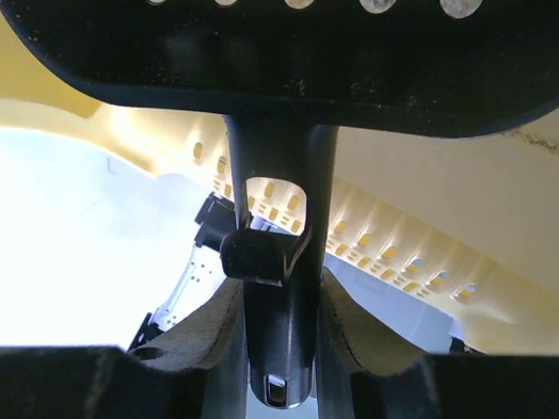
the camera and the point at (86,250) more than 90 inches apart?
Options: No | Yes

No

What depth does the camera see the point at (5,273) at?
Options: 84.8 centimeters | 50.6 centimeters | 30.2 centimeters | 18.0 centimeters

84.8 centimeters

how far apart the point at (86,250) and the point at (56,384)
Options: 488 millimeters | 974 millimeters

974 millimeters

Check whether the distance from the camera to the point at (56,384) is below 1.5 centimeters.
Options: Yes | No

No

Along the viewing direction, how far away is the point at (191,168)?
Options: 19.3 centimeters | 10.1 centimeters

19.3 centimeters

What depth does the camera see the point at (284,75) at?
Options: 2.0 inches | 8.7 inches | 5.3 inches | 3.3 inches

3.3 inches

